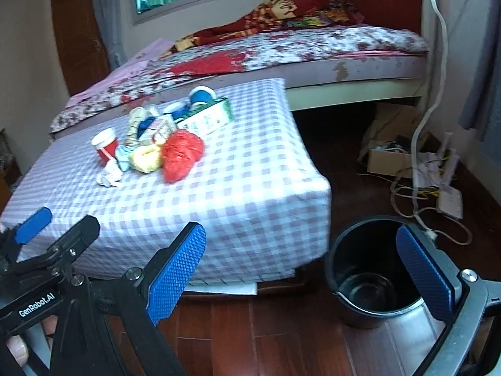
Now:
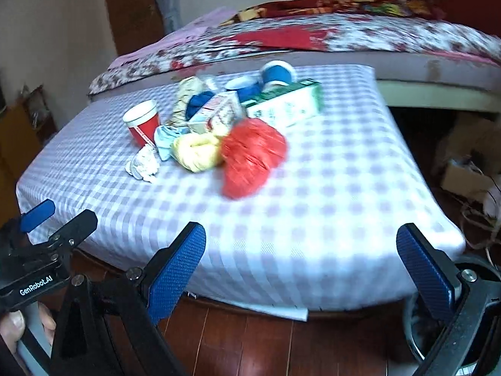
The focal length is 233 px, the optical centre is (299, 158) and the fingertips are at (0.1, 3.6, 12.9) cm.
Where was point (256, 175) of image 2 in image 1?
[183, 163]
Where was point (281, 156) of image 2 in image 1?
[200, 151]
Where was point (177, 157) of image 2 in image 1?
[134, 164]
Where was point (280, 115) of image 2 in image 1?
[201, 126]
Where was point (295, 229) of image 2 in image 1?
[208, 192]
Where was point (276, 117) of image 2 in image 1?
[198, 128]
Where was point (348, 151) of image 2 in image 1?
[247, 142]
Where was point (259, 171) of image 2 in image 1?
[185, 161]
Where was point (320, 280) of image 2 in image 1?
[235, 233]
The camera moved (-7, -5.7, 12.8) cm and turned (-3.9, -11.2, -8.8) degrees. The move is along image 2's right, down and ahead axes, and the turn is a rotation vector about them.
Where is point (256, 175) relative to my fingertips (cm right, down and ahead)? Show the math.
Match in image 1: (183, 163)
Lens distortion: noticeable, but triangulation still works here
Without the rotation = (183, 163) rotated by (3.9, 11.2, 8.8) degrees = (237, 134)
Shift in y = 134 - 175 = -41 px
Pixels from centre = 134 - 158 = -24 px
Depth = (focal length × move down - pixels from centre × move ahead) / shift = (233 × (-5.7) - (-24) × 12.8) / (-41) = (-1328.1 - (-307.2)) / (-41) = -1020.9 / (-41) = 24.9 cm
Right of the camera = (x - centre x) × depth / focal length = (256 - 299) × 24.9 / 233 = -4.6 cm
Down from the camera = (y - centre y) × depth / focal length = (175 - 158) × 24.9 / 233 = 1.8 cm
Offset = (right, down, depth) - fingertips = (-4.6, 1.8, 24.9) - (0.1, 3.6, 12.9) = (-4.7, -1.8, 12.0) cm
If I closed now, would that point be between the fingertips? no
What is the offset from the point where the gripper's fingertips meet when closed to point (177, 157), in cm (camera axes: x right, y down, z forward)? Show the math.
Match in image 1: (134, 164)
Lens distortion: too large to triangulate
Depth by eye ≈ 28.5 cm
Right of the camera ≈ -16.6 cm
Down from the camera ≈ -0.2 cm
Offset = (right, down, depth) - fingertips = (-16.6, -0.2, 28.5) - (0.1, 3.6, 12.9) = (-16.7, -3.8, 15.6) cm
If I closed now, would that point be between the fingertips? no
